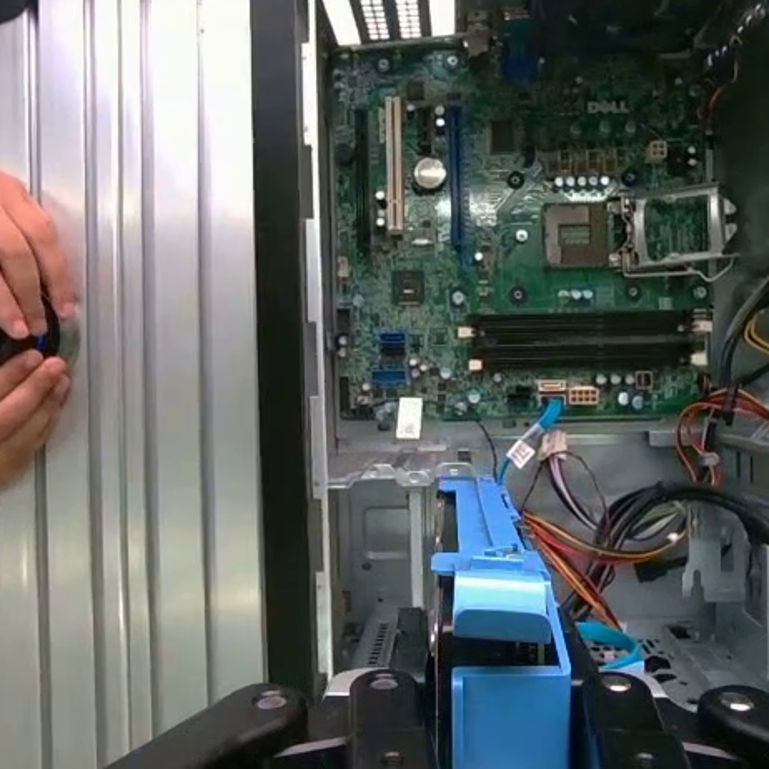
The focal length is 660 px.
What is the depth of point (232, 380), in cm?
45.3
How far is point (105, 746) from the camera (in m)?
0.457
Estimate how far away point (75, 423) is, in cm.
45.5
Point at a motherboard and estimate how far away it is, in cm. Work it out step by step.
Pixel: (531, 230)
Edges: (335, 230), (728, 230)
Apparent span = 728 - 335 = 393 px
Real span ≈ 24.8 cm
Distance from the camera = focal length × real span / apparent span = 660 × 24.8 / 393 = 41.6 cm
